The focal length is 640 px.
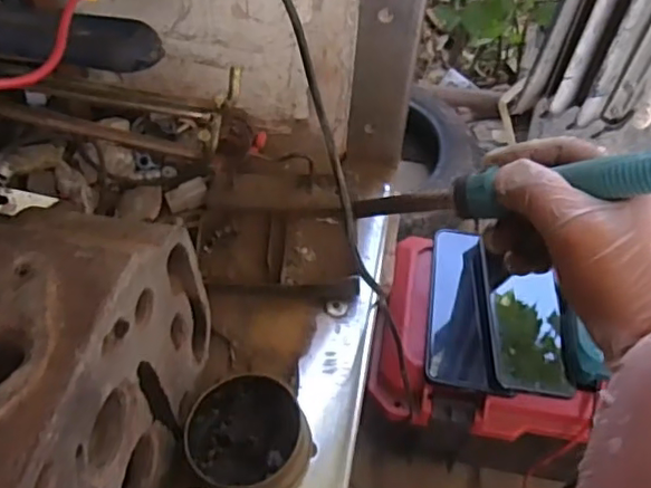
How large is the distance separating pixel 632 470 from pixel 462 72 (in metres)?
1.028

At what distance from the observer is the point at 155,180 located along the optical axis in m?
0.476

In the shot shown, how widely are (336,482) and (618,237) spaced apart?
0.670 feet

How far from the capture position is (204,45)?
0.450 metres

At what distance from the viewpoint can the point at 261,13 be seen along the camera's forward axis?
42.4 centimetres

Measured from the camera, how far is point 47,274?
0.830 ft

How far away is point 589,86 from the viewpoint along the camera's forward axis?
1.706 feet

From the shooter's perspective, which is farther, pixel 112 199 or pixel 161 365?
pixel 112 199

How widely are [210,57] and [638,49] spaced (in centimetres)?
32.0

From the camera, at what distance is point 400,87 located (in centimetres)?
45.6

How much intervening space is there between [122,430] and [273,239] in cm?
19.1

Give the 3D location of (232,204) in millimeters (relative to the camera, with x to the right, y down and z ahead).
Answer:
(-66, -28, 452)

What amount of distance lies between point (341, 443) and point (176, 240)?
6.45 inches

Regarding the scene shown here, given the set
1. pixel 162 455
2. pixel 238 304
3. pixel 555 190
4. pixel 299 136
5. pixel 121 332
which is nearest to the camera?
pixel 121 332

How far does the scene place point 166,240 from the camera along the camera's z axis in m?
0.297

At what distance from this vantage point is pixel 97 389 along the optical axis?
24.4 cm

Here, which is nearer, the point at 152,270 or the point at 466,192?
the point at 152,270

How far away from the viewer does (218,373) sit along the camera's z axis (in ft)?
1.302

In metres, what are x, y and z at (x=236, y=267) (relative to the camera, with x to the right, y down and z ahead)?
(-0.061, 0.016, 0.435)

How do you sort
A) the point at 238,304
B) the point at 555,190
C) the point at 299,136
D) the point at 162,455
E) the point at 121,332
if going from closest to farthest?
the point at 121,332 → the point at 555,190 → the point at 162,455 → the point at 238,304 → the point at 299,136

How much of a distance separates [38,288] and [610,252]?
0.241 metres

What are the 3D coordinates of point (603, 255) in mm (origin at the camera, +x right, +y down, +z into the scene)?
(123, 5, 286)

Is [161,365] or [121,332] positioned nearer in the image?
[121,332]
